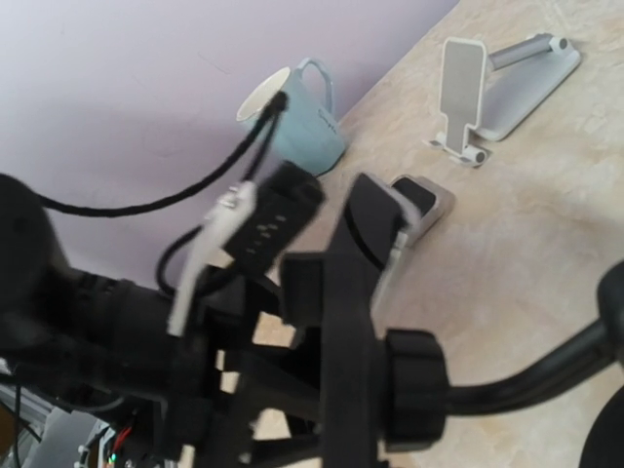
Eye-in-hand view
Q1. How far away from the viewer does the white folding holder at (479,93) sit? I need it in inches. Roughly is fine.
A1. 14 inches

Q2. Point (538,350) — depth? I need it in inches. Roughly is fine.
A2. 10 inches

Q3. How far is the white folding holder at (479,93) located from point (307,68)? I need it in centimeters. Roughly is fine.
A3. 33 centimeters

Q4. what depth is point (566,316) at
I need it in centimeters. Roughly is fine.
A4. 25 centimeters

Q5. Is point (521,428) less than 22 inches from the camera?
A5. yes

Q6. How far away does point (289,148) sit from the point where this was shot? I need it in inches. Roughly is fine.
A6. 21 inches

